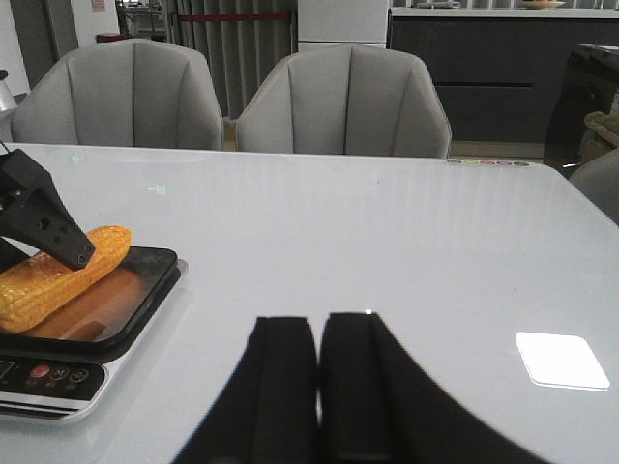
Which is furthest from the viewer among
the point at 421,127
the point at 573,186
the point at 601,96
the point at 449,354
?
the point at 601,96

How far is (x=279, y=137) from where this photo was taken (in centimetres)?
110.4

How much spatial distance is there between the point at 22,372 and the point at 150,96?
928 millimetres

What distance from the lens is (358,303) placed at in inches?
17.81

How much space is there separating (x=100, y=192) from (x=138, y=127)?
0.53 meters

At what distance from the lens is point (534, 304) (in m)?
0.45

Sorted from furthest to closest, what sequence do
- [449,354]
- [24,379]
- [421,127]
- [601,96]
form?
[601,96] → [421,127] → [449,354] → [24,379]

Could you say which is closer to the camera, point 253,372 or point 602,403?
point 253,372

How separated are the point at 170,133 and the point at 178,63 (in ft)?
0.54

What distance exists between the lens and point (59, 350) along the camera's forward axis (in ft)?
1.15

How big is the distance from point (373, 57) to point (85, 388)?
38.02 inches

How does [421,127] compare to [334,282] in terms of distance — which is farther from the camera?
[421,127]

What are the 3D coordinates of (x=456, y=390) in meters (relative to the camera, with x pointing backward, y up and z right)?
(-0.354, -0.125, 0.111)

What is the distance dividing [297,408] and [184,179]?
2.315 feet

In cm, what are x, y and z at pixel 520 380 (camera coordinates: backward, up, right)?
(-36.4, -12.1, 16.2)

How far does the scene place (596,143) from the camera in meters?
1.48

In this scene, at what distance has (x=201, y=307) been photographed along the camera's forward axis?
0.44 m

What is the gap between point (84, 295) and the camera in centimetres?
39.6

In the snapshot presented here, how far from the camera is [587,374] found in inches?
14.52

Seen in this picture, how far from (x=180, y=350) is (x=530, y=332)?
0.30 metres

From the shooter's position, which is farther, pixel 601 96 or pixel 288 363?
pixel 601 96

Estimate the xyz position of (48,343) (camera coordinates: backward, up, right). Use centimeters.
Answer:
(-34.9, -8.9, -18.7)

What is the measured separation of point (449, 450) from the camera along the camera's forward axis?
6.6 cm
